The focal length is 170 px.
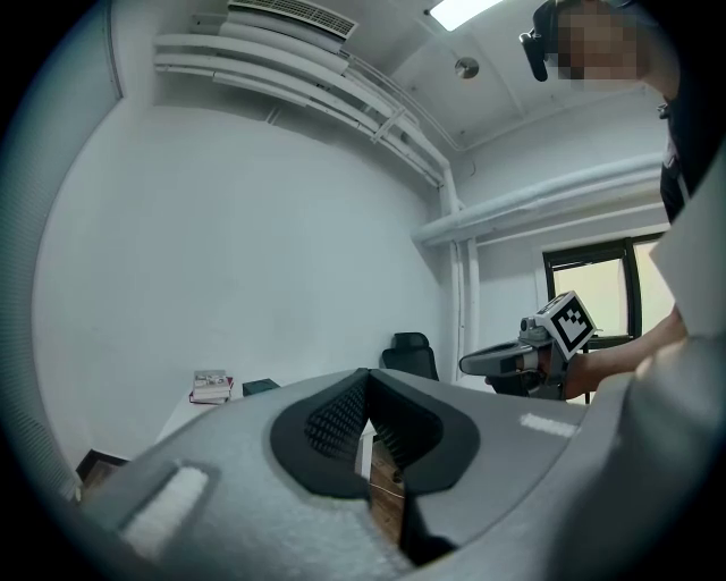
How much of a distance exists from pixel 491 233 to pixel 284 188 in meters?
1.973

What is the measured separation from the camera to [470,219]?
1273 millimetres

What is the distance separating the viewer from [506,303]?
1384 millimetres

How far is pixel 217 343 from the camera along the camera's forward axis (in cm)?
75.0

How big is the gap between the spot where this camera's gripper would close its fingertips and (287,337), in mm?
1037

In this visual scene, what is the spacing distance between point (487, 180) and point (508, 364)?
204.6cm

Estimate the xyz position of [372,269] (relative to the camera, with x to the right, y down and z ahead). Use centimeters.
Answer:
(6.7, -15.8, 143.0)

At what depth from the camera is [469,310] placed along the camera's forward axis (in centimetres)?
152.8

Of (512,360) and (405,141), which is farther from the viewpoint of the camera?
(405,141)

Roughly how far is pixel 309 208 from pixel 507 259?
1.865 m

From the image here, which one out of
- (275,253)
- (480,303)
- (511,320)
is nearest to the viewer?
(275,253)

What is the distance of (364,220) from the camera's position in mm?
1435

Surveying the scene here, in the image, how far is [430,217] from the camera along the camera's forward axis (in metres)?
2.071

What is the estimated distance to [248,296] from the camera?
34.80 inches

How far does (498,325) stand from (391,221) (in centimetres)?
148.2

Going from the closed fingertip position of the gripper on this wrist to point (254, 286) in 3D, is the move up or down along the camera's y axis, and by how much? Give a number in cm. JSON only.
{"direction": "up", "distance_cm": 6.4}

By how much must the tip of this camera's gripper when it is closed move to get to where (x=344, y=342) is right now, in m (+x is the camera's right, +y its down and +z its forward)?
(-0.157, 0.341, 1.103)

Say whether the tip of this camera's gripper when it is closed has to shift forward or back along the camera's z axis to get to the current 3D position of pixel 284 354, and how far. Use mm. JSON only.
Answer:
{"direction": "forward", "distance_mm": 852}

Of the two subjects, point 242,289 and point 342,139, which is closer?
point 242,289

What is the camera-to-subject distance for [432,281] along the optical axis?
1943mm

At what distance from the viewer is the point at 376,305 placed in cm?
141.3

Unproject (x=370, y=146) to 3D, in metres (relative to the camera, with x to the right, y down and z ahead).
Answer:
(0.063, -1.590, 1.602)

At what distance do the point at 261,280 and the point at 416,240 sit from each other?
5.081ft

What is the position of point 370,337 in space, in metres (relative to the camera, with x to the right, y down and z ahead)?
(0.046, 0.398, 1.346)

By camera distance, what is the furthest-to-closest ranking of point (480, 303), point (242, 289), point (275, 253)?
1. point (480, 303)
2. point (275, 253)
3. point (242, 289)

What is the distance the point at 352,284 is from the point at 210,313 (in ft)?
3.109

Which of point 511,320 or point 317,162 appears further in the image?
point 511,320
